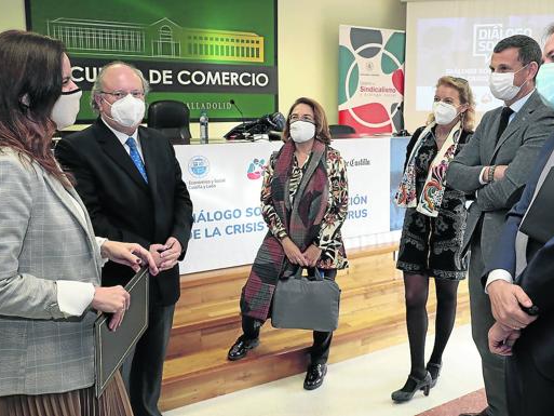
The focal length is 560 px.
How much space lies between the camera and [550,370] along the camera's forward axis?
130 cm

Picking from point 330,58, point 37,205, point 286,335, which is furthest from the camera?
point 330,58

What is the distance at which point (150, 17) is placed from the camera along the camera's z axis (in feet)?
20.1

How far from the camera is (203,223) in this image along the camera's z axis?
3552mm

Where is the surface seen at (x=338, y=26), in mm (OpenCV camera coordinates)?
(808, -2380, 7373)

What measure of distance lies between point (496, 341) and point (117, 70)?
5.47ft

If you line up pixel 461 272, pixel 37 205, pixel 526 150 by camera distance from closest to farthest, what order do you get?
1. pixel 37 205
2. pixel 526 150
3. pixel 461 272

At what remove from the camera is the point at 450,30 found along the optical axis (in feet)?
23.5

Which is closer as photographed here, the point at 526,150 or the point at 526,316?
the point at 526,316

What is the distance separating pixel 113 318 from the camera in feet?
4.30

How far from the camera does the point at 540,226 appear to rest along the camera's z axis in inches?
53.3

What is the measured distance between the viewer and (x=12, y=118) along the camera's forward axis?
1242 millimetres

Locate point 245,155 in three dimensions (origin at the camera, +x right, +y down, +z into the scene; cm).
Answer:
(-21, -35, 373)

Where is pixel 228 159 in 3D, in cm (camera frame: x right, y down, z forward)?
(-31, -31, 366)

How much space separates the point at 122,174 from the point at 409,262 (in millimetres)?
1458

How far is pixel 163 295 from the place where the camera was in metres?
2.19

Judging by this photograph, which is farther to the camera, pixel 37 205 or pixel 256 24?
pixel 256 24

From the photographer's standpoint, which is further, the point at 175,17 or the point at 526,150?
the point at 175,17

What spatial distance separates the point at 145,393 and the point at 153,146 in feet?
3.23

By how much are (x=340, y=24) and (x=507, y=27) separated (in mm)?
2095

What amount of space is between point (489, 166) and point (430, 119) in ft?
2.94

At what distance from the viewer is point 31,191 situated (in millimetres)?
1227

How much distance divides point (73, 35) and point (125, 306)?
16.6ft
